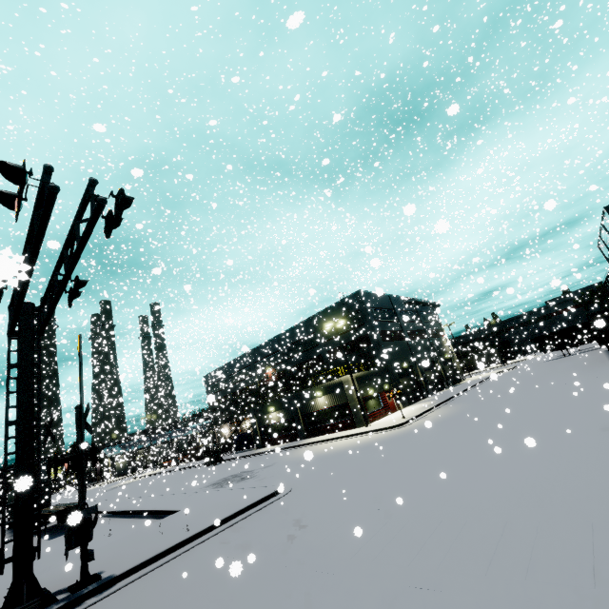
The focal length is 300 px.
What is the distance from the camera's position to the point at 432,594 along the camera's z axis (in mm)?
4828

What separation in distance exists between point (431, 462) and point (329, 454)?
1013 cm

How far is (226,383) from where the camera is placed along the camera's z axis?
57469 millimetres

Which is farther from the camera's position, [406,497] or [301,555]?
[406,497]

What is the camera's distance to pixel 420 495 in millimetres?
8969

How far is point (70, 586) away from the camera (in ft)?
29.1

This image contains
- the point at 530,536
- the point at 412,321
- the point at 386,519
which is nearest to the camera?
the point at 530,536

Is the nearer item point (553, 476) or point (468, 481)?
point (553, 476)

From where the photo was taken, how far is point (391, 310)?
4353 cm

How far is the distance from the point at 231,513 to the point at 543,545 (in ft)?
34.4

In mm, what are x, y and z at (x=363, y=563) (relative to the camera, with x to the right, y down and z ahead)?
(1223, 5332, 6262)

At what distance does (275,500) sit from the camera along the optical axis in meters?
13.0

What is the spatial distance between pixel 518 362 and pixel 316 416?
53304mm

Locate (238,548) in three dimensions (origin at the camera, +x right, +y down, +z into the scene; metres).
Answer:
(-1.96, 7.25, 9.04)

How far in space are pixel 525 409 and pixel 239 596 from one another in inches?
648

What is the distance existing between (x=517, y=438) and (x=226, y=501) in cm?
1277

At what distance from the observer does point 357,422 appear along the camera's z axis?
1134 inches

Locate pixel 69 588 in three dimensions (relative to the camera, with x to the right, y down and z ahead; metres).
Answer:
(-6.75, 8.18, 8.77)

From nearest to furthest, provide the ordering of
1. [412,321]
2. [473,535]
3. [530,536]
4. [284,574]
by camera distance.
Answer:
[530,536] < [473,535] < [284,574] < [412,321]

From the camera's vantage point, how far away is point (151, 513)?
59.0ft

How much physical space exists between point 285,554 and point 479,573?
474 cm

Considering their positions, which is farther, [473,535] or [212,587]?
[212,587]

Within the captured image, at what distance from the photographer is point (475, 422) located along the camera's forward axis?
17.0 m
